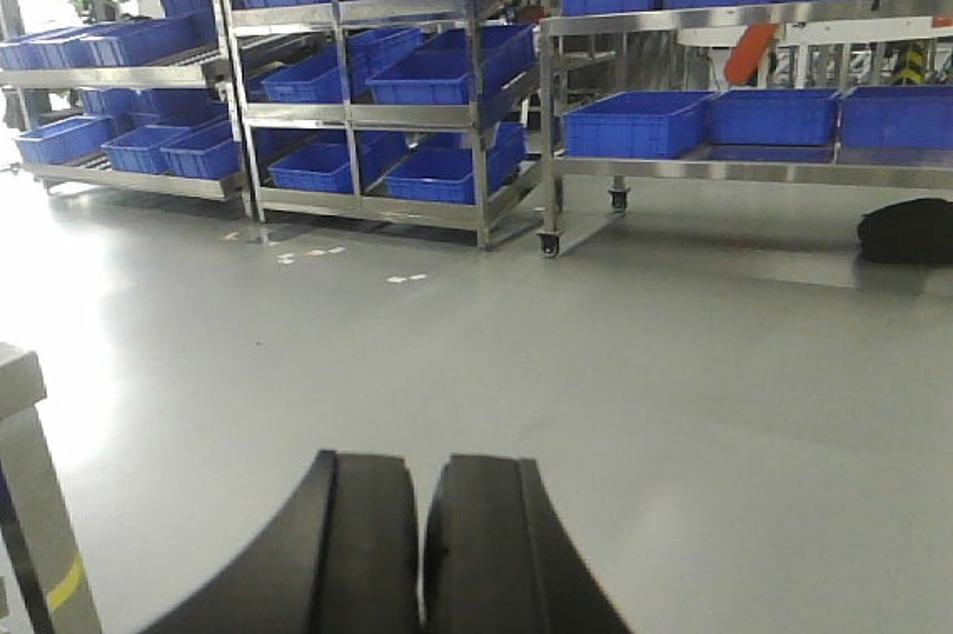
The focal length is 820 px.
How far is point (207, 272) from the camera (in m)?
3.19
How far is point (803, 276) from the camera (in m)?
2.62
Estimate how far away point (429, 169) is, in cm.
350.2
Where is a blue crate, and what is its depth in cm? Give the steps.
Location: (746, 115)
Endpoints: (774, 90), (774, 144)
Size in pixels = 144 - 90 = 54 px
Real size ~ 17.9 cm
Distance = focal length * real size / size in pixels = 820 * 17.9 / 54 = 271.8 cm
